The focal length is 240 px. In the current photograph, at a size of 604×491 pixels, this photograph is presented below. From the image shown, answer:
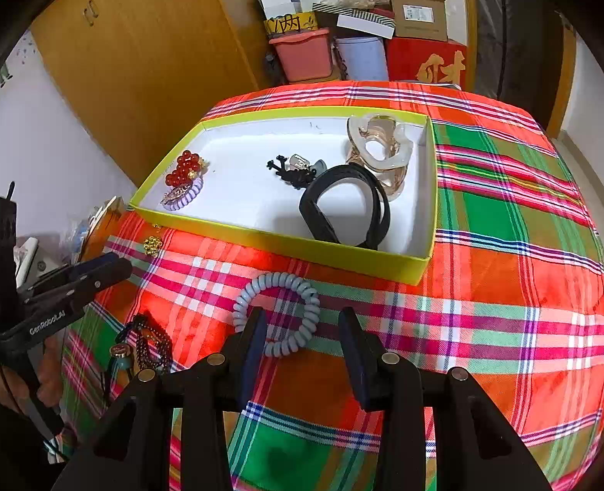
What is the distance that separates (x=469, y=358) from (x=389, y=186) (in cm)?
12.5

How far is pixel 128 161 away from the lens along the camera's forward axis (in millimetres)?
835

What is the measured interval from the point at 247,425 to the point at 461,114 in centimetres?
37.0

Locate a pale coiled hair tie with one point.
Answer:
(277, 313)

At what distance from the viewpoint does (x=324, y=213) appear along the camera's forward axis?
0.173 m

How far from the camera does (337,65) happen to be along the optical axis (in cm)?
74.9

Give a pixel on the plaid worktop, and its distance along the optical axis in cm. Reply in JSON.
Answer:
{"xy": [494, 266], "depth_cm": 12.0}

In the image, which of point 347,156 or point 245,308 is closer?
point 245,308

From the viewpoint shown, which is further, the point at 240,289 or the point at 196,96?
the point at 196,96

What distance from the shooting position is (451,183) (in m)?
0.164

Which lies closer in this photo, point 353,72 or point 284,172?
point 284,172

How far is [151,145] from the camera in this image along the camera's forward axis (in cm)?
77.0

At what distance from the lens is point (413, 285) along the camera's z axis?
0.427 feet

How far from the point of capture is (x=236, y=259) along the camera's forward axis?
0.171 meters

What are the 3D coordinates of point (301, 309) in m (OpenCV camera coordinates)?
(0.000, 0.038, 0.140)

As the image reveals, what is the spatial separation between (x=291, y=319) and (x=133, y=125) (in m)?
0.989

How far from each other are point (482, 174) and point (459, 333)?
14.7cm

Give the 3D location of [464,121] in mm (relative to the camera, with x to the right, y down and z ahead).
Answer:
(192, -150, 205)

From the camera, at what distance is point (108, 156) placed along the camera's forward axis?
0.794m
